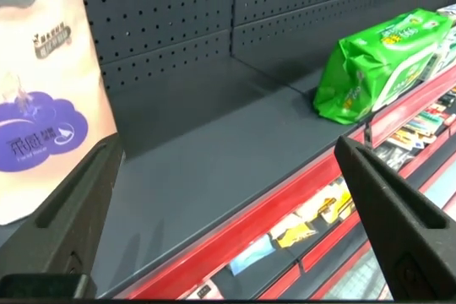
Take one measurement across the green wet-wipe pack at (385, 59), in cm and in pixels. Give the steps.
True size ≈ 22.0 cm
Edges: (314, 99), (452, 22)
Apparent size = sqrt((452 - 314)^2 + (99 - 22)^2) = 158 px
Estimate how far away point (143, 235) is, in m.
0.28
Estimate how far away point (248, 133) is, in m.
0.39
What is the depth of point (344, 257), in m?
1.09
